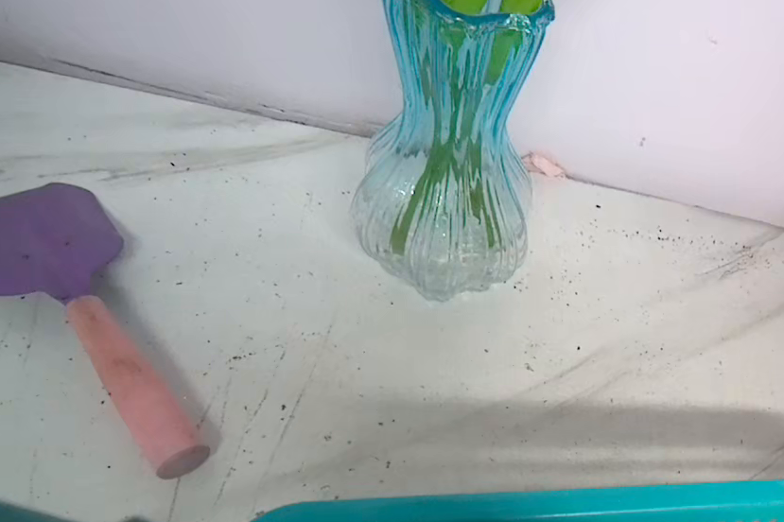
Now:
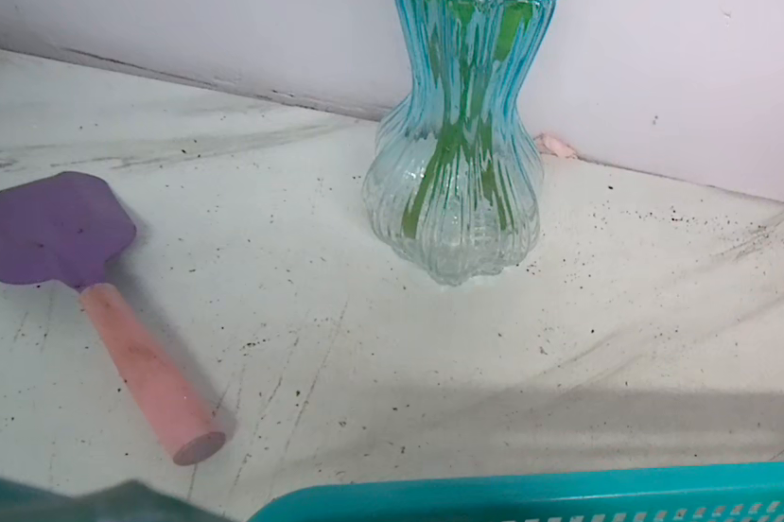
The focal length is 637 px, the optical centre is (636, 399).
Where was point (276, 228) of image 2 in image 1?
[264, 242]
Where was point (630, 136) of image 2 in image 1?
[617, 157]
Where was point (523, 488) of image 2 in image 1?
[507, 505]
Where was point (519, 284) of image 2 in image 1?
[506, 300]
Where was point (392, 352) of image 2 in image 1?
[378, 367]
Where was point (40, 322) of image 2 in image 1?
[23, 333]
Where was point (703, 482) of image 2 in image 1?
[685, 500]
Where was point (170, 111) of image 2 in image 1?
[160, 124]
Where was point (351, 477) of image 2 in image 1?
[335, 491]
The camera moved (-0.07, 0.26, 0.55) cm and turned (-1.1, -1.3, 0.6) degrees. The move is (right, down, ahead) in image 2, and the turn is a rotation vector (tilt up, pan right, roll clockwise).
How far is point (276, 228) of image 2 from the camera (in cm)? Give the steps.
Same point in image 1: (264, 242)
Lens distortion: small, but non-square pixels can throw off triangulation
Depth by eye: about 41.7 cm
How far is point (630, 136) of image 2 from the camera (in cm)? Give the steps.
Same point in image 1: (617, 157)
Lens distortion: small, but non-square pixels can throw off triangulation
Depth by eye: about 50.9 cm
